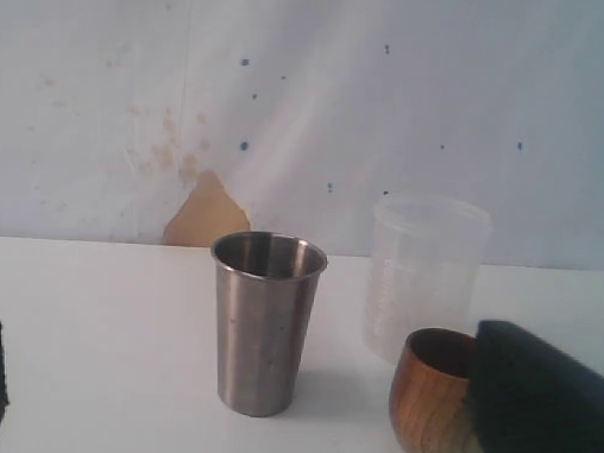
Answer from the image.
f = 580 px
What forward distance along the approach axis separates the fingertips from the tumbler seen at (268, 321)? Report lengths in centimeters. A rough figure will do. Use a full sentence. The forward distance from the fingertips along the gripper's axis to the tumbler seen at (268, 321) is 25 cm.
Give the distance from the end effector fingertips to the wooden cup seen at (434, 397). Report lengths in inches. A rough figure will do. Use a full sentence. From the end effector fingertips to the wooden cup seen at (434, 397) it is 12 in.
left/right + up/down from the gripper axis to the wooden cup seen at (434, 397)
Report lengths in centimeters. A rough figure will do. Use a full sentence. The alignment correction needed for the wooden cup seen at (434, 397) in the tool frame is 13 cm to the right and 19 cm down.
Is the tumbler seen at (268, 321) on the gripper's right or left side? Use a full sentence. With the gripper as reference, the tumbler seen at (268, 321) sits to the right.
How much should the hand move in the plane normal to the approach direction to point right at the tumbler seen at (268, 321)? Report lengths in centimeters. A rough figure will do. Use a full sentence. To line the gripper up with the tumbler seen at (268, 321) in its own frame, it should move 3 cm to the right and 16 cm down.
